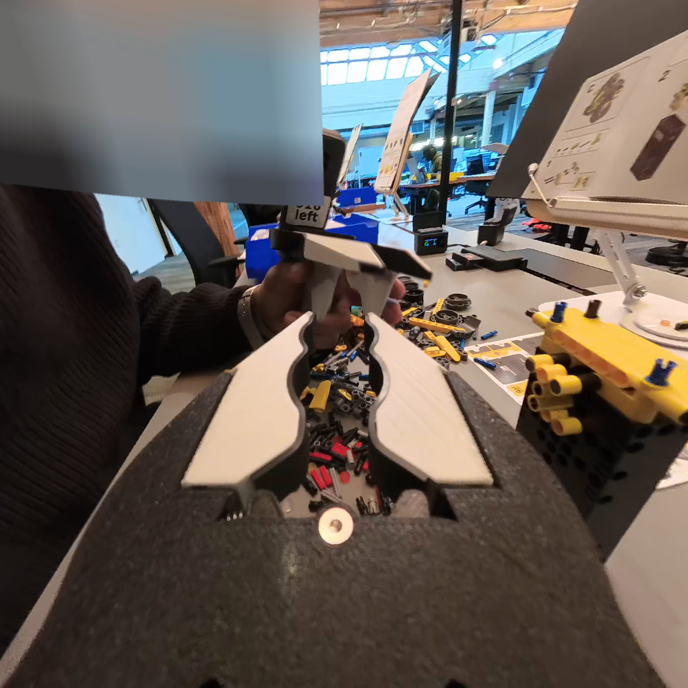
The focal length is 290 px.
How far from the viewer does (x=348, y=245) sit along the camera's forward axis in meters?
0.170

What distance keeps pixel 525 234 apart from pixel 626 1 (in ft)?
12.441

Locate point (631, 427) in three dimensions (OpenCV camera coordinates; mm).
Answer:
(104, 30, 105)

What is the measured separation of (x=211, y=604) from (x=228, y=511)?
17mm

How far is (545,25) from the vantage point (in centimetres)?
494.8

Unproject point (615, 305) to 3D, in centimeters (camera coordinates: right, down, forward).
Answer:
(36.4, -5.2, 38.7)

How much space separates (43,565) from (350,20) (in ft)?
23.675

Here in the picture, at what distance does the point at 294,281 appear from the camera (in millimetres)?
238

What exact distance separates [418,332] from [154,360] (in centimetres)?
30.7

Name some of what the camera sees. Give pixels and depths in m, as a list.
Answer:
- model (603, 402): 0.114 m
- stand (616, 213): 0.262 m
- dark sleeve (190, 326): 0.334 m

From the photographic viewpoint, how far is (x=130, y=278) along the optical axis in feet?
1.029

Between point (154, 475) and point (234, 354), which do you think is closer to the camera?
point (154, 475)

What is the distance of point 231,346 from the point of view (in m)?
0.351

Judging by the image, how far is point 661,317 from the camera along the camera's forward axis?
33.3cm

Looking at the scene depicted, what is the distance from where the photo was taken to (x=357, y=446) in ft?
0.752

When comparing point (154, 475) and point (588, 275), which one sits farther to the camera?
point (588, 275)

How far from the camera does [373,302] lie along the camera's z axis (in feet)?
0.735
